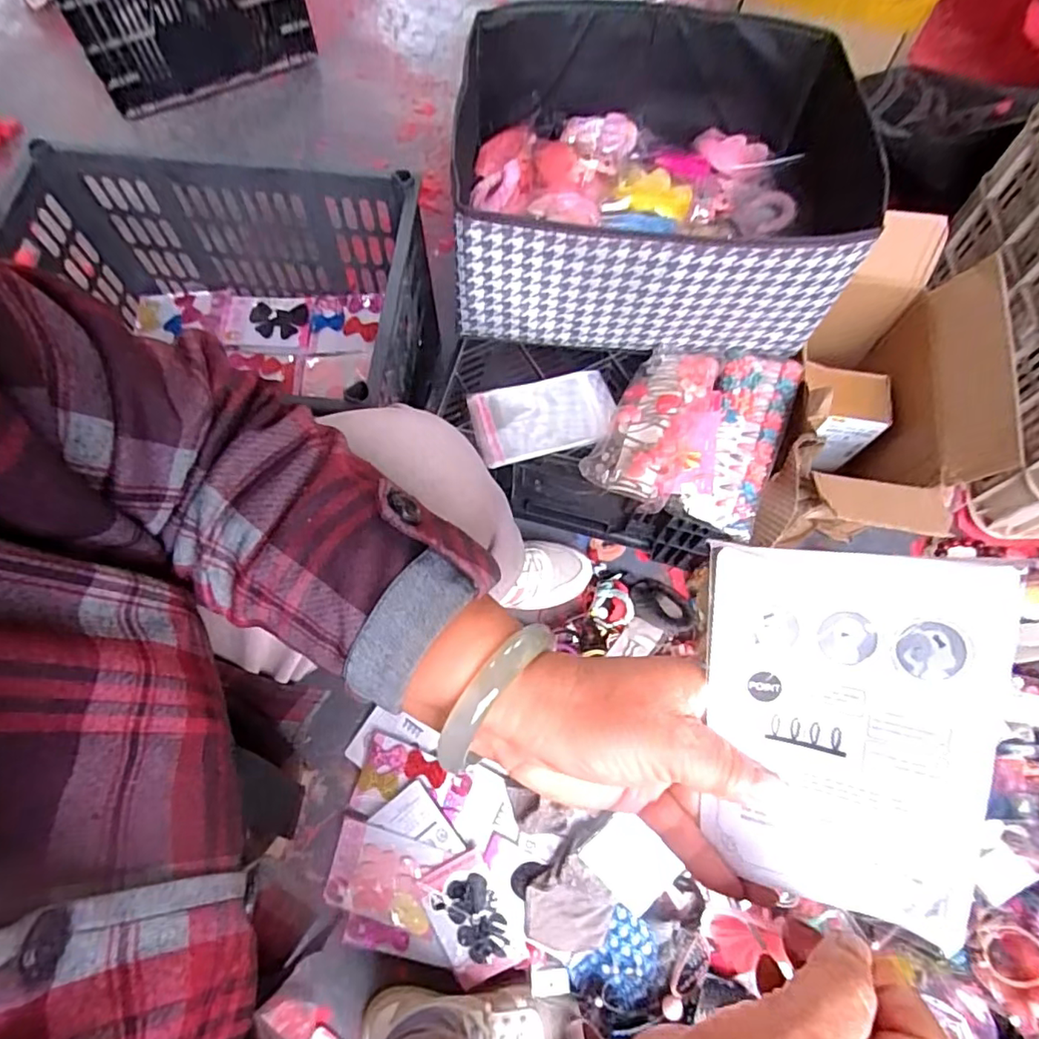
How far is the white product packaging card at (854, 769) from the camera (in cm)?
22.4
